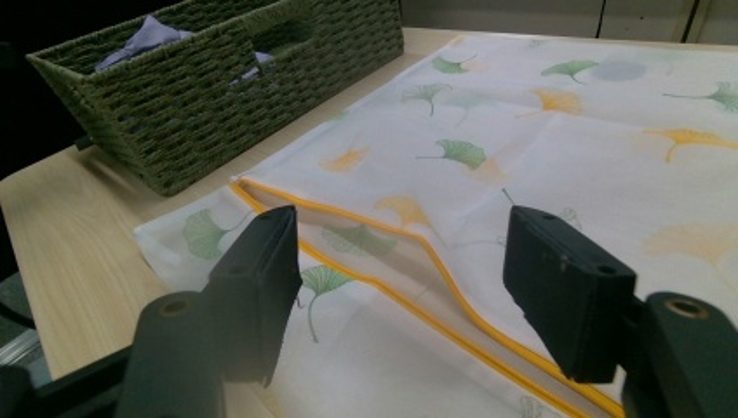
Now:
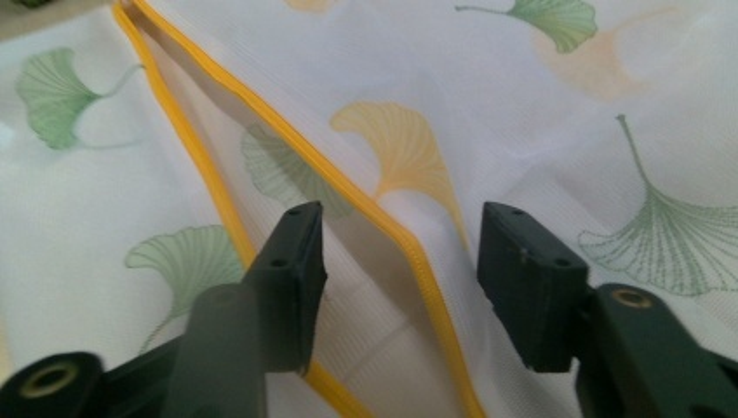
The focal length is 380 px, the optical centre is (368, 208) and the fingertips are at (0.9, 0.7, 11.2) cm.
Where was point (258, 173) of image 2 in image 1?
[335, 244]
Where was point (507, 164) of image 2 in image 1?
[456, 218]
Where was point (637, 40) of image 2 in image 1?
[506, 160]
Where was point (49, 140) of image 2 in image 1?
[203, 256]
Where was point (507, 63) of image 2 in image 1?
[446, 180]
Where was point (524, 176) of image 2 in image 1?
[467, 225]
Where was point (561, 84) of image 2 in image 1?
[474, 184]
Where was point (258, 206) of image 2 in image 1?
[339, 257]
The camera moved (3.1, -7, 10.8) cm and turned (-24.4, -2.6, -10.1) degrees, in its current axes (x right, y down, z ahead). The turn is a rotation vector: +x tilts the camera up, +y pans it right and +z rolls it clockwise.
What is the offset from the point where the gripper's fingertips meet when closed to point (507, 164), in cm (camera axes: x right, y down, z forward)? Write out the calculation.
In image 1: (456, 218)
Lens distortion: small
With the camera's turn undone = (456, 218) rotated by (24.4, 2.6, 10.1) degrees = (494, 67)
Shift in y = 67 - 164 = -97 px
Pixels from centre = 67 - 208 = -141 px
Depth = (focal length * move down - pixels from centre * move ahead) / shift = (380 * (-7) - (-141) * 10.8) / (-97) = (-2660 - (-1522.8)) / (-97) = -1137.2 / (-97) = 11.7 cm
Right of the camera = (x - centre x) * depth / focal length = (507 - 368) * 11.7 / 380 = 4.3 cm
Down from the camera = (y - centre y) * depth / focal length = (164 - 208) * 11.7 / 380 = -1.4 cm
Offset = (right, down, depth) - fingertips = (4.3, -1.4, 11.7) - (0.9, 0.7, 11.2) = (3.4, -2.1, 0.5) cm
Between the fingers? maybe
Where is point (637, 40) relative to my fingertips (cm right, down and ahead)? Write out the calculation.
In image 1: (506, 160)
Lens distortion: small
With the camera's turn undone = (506, 160) rotated by (24.4, 2.6, 10.1) degrees = (572, 6)
Shift in x = 572 - 637 = -65 px
Pixels from centre = 572 - 368 = 204 px
Depth = (focal length * move right - pixels from centre * move ahead) / shift = (380 * 3.1 - 204 * 10.8) / (-65) = (1178 - 2203.2) / (-65) = -1025.2 / (-65) = 15.8 cm
Right of the camera ≈ 11.4 cm
Down from the camera ≈ -7.0 cm
Offset = (right, down, depth) - fingertips = (11.4, -7.0, 15.8) - (0.9, 0.7, 11.2) = (10.5, -7.7, 4.6) cm
Between the fingers? no
